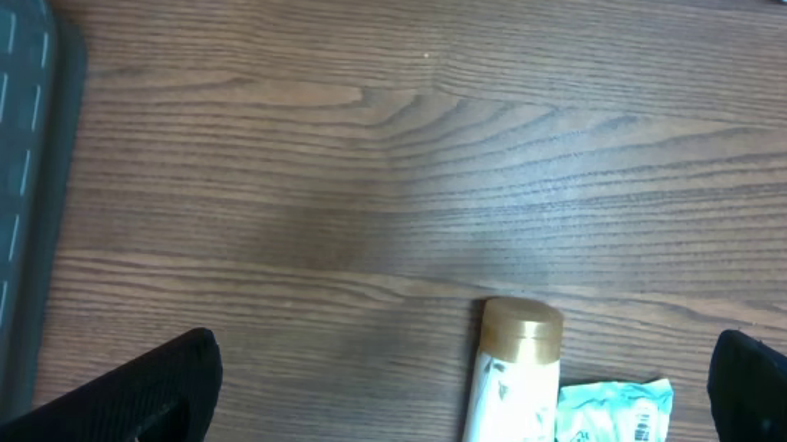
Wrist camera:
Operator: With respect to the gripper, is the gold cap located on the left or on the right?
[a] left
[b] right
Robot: [b] right
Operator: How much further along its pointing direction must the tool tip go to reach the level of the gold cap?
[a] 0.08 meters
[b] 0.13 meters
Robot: [b] 0.13 meters
